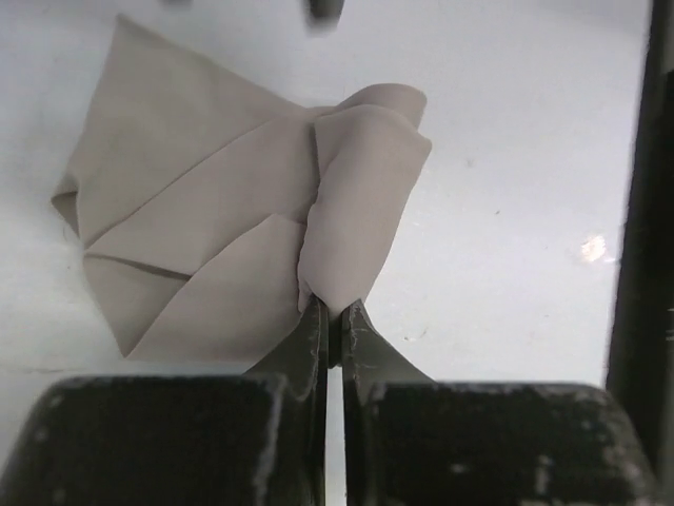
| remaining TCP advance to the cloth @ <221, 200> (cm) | 2.8 |
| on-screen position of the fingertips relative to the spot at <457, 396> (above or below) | above |
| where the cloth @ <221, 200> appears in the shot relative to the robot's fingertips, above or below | above |
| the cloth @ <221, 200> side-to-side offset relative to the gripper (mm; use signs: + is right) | -41 |
